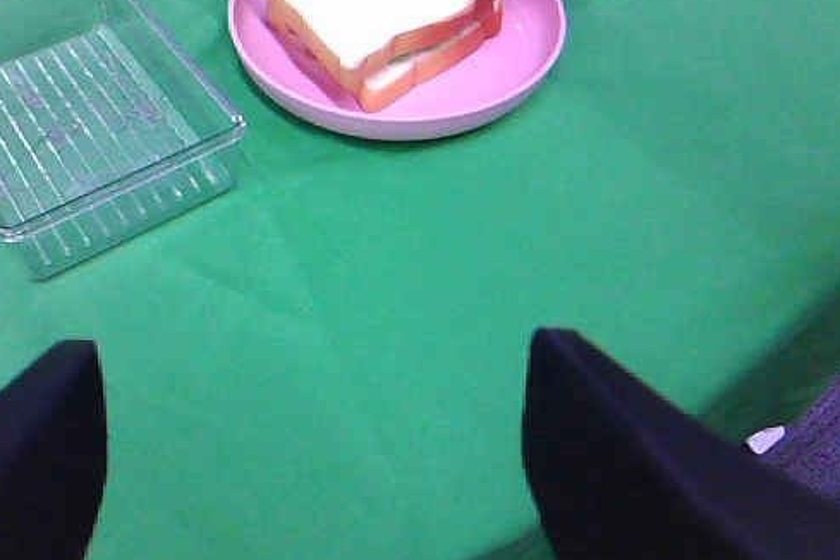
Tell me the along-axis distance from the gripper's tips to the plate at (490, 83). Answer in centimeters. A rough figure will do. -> approx. 41 cm
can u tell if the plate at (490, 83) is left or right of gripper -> right
